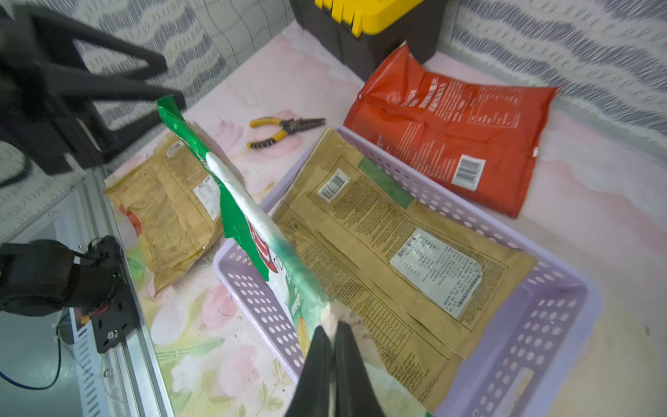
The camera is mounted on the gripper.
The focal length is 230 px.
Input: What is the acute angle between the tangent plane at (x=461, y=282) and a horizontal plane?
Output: 30 degrees.
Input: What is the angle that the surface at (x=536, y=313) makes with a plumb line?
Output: 4 degrees.
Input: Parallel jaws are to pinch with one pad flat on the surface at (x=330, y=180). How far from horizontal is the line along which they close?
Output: 79 degrees.
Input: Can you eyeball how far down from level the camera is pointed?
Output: 65 degrees.
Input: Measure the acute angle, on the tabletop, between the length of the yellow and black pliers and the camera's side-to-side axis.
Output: 8 degrees.
